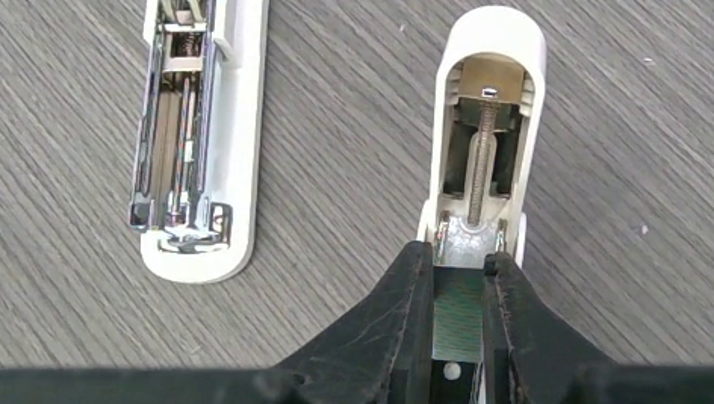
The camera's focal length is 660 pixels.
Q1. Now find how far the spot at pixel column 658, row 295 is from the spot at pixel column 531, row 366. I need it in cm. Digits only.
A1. 11.5

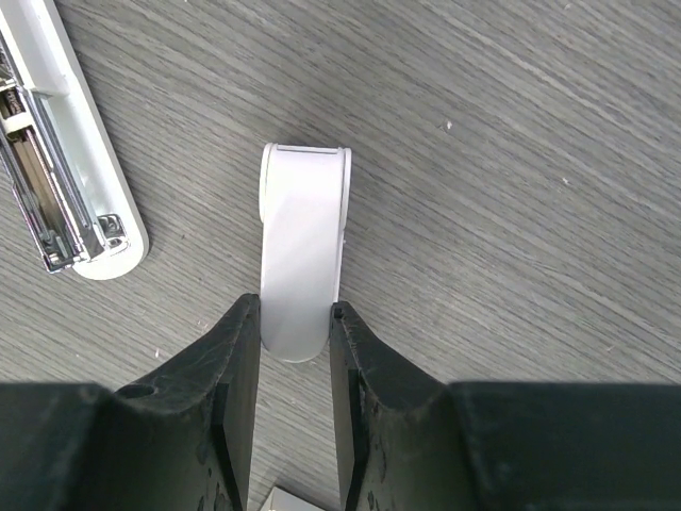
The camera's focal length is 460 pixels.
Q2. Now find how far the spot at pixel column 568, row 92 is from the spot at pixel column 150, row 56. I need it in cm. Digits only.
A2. 14.0

